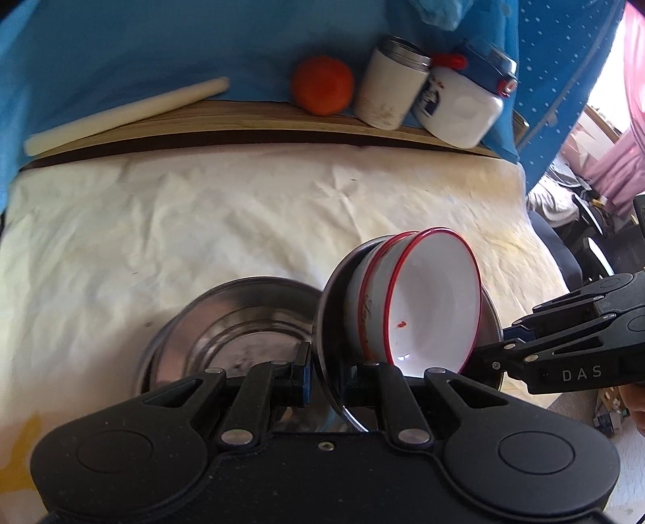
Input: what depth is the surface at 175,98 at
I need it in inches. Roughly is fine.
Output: 10 in.
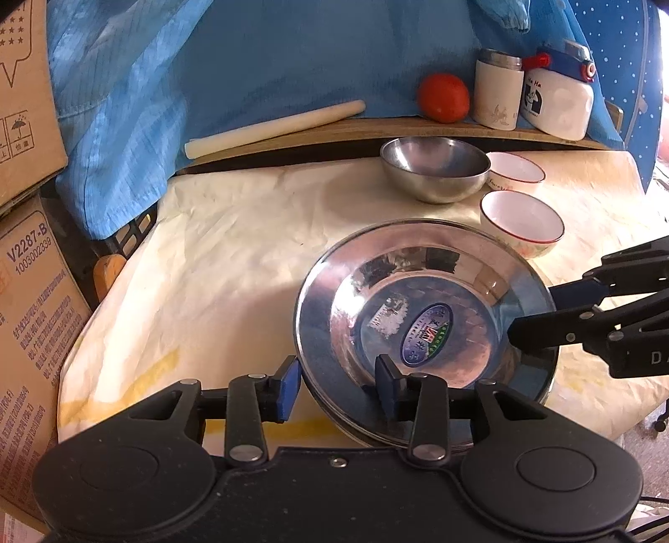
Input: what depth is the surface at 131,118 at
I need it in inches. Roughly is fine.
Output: 8 in.
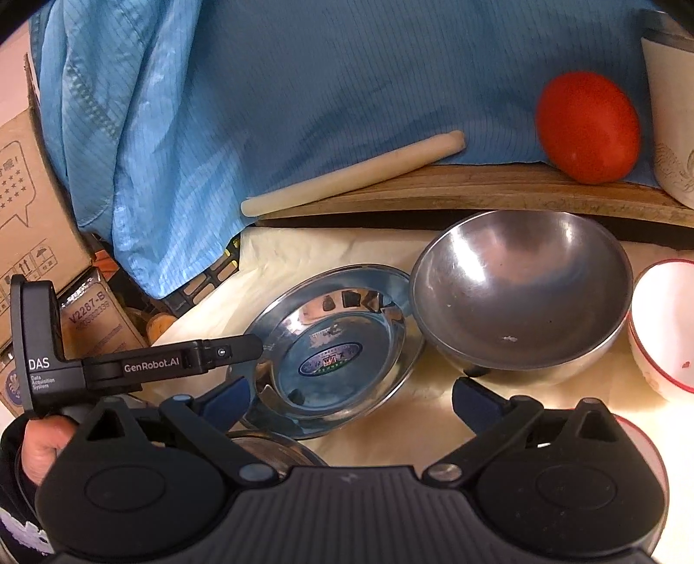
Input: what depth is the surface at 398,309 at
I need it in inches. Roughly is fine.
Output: 9 in.
